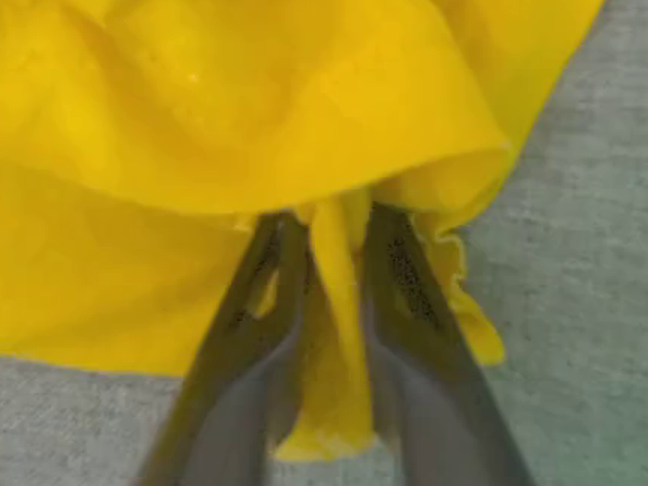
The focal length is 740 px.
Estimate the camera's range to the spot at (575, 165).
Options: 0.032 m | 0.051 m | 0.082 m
0.082 m
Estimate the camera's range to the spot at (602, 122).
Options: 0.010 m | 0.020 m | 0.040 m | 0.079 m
0.079 m
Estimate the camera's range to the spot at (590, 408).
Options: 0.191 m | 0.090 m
0.090 m
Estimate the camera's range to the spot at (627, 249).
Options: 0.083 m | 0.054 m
0.083 m
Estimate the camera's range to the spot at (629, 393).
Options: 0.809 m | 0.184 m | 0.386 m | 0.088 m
0.088 m
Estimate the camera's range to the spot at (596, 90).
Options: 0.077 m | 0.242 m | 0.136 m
0.077 m
